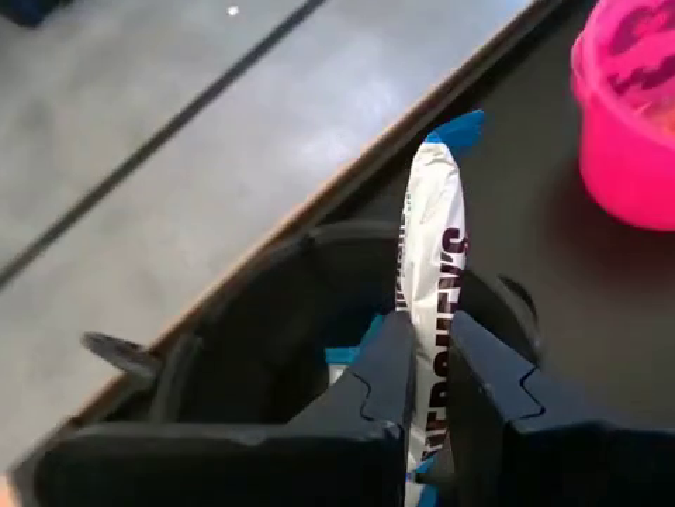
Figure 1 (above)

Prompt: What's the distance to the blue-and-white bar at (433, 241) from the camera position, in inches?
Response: Approximately 3.6 inches.

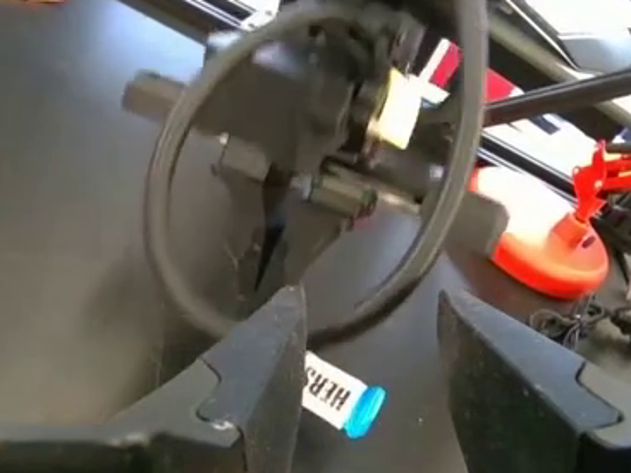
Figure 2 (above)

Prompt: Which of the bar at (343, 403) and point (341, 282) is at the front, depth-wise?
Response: The bar at (343, 403).

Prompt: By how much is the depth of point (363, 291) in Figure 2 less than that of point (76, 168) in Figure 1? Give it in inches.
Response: 54.3 inches.

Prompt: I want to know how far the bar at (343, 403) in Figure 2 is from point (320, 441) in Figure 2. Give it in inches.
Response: Approximately 0.9 inches.

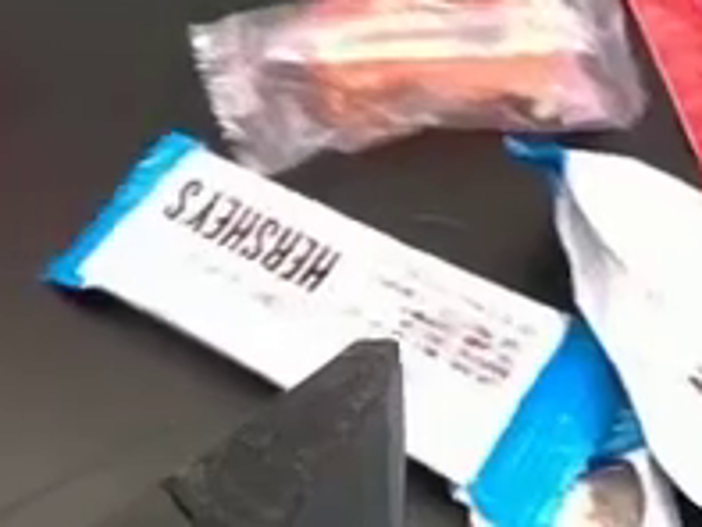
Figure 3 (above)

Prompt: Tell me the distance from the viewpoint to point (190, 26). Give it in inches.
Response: Approximately 8.9 inches.

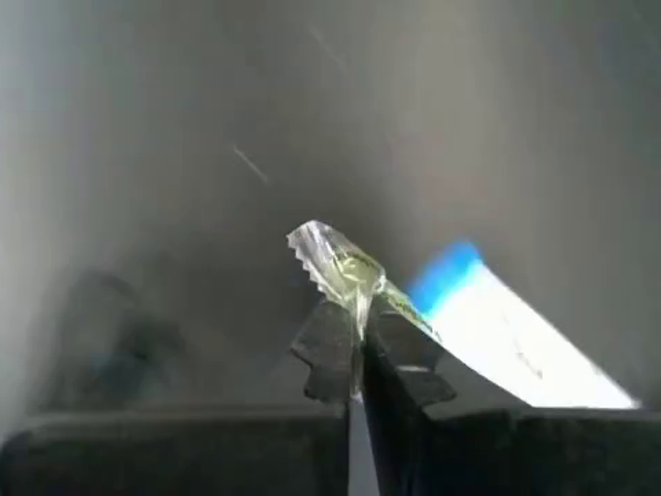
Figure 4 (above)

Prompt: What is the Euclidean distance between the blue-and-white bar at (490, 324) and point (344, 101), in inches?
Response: Approximately 3.7 inches.

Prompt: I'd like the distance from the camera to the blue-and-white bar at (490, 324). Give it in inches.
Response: Approximately 6.4 inches.

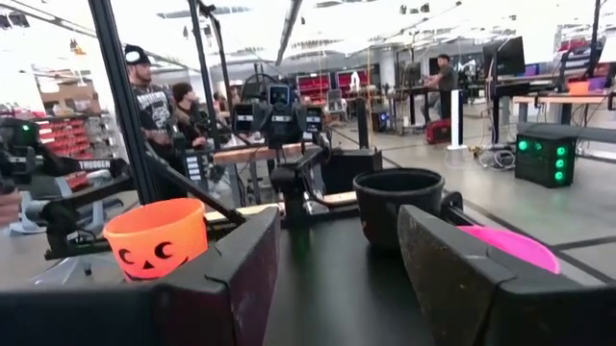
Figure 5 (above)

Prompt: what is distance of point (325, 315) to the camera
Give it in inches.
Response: Approximately 18.3 inches.

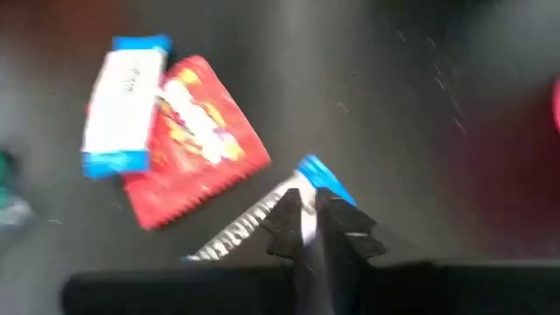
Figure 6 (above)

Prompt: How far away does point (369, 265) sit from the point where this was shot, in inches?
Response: Approximately 2.3 inches.

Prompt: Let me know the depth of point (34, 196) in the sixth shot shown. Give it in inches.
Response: Approximately 6.2 inches.

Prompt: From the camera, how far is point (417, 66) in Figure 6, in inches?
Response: Approximately 7.3 inches.

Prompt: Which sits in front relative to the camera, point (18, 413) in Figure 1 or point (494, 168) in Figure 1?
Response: Point (494, 168) in Figure 1.

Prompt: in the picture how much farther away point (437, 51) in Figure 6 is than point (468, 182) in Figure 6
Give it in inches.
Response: Approximately 1.1 inches.

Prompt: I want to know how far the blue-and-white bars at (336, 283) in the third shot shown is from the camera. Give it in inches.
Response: Approximately 7.1 inches.

